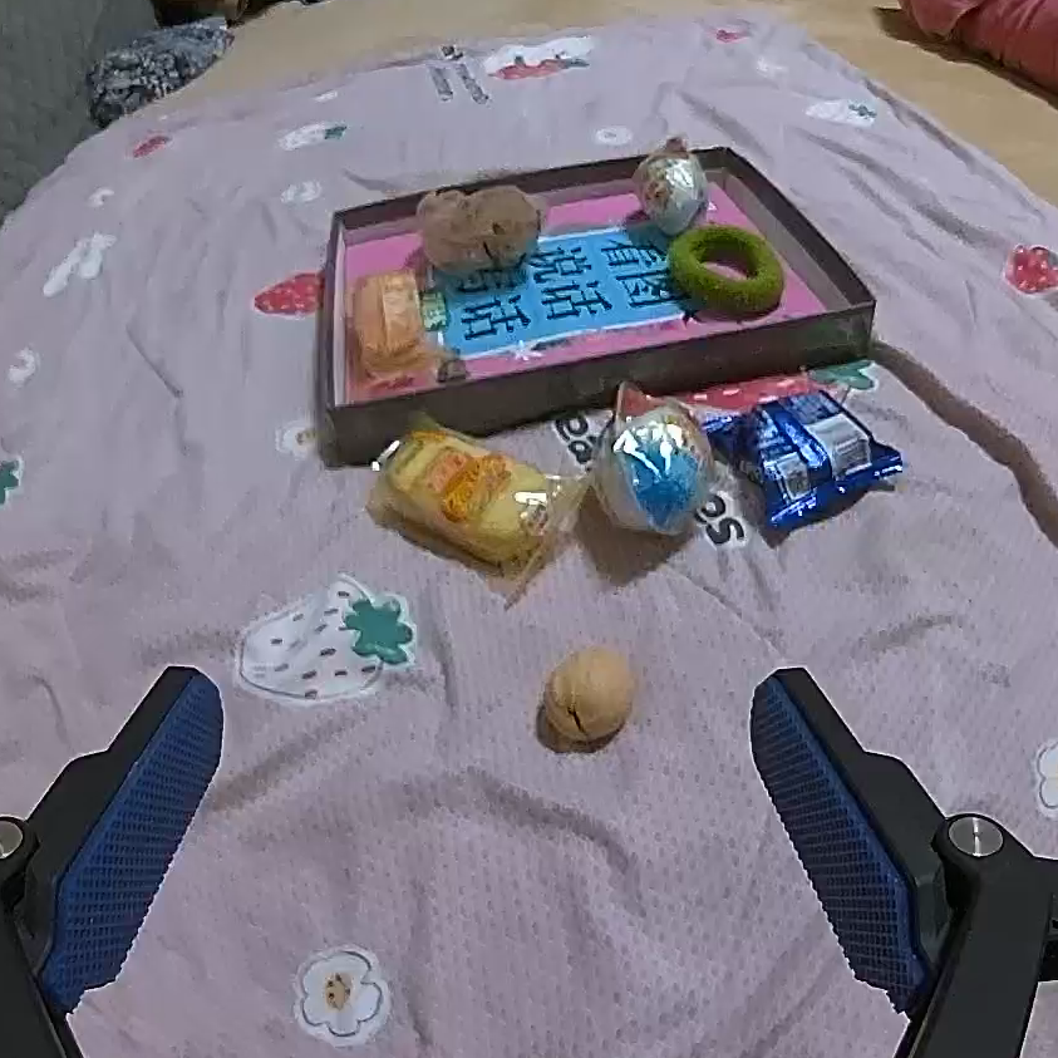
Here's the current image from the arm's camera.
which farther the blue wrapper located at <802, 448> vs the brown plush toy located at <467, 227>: brown plush toy
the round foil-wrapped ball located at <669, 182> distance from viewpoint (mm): 480
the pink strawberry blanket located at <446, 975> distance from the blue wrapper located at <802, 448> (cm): 24.9
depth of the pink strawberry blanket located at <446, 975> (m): 0.205
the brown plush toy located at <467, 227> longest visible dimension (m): 0.076
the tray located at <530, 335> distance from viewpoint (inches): 17.7
